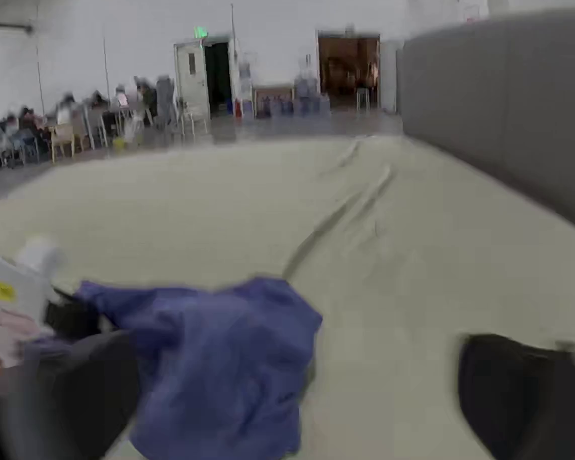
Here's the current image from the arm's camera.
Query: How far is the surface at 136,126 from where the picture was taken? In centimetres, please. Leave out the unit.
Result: 414.4
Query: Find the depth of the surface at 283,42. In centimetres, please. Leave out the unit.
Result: 567.9
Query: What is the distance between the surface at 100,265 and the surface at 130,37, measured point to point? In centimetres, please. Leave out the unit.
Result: 756.1
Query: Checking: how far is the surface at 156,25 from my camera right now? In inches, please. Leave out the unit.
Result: 203.6
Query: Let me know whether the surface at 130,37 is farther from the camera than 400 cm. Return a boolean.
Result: true
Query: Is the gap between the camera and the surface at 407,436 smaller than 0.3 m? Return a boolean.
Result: true
